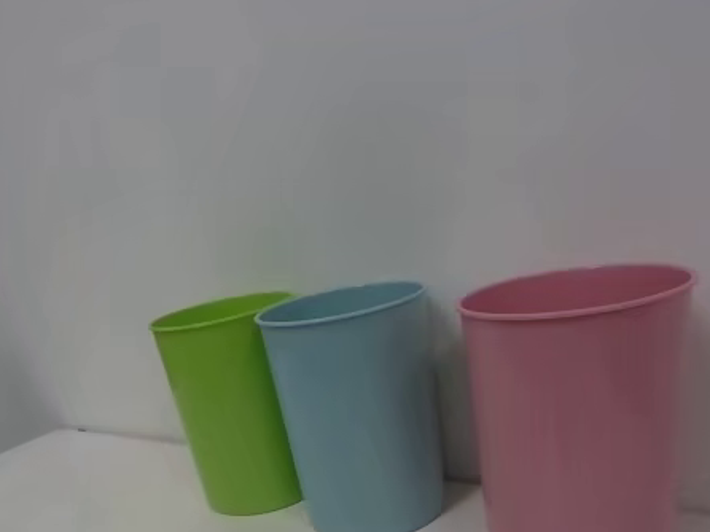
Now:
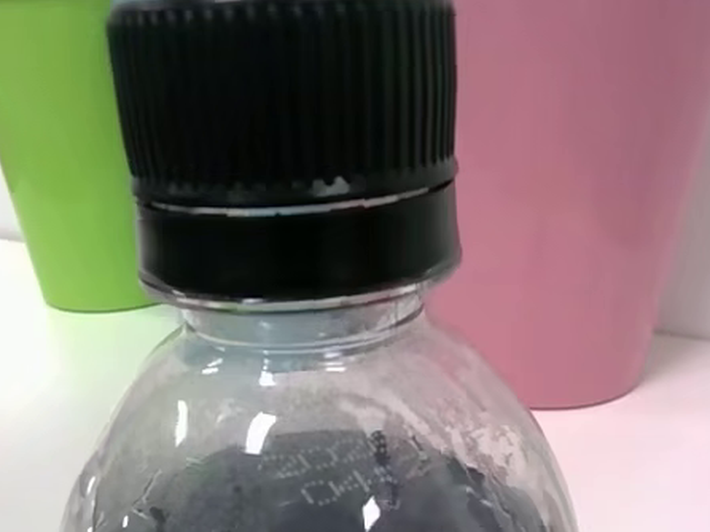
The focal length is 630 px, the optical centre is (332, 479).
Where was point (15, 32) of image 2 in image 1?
[196, 348]
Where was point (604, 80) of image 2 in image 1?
[590, 391]
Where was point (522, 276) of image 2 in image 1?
[558, 506]
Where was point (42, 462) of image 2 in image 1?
out of view
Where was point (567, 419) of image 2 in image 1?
out of view
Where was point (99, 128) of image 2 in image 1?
[250, 395]
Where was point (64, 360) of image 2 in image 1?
out of view
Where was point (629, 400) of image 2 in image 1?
out of view
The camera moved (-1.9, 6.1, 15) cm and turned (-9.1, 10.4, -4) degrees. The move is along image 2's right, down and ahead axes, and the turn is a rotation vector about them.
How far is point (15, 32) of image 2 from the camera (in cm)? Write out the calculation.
Same point in image 1: (196, 348)
Lens distortion: too large to triangulate
Depth by eye ≈ 41.3 cm
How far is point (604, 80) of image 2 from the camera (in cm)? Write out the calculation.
Same point in image 1: (590, 391)
Lens distortion: too large to triangulate
Depth by eye ≈ 27.1 cm
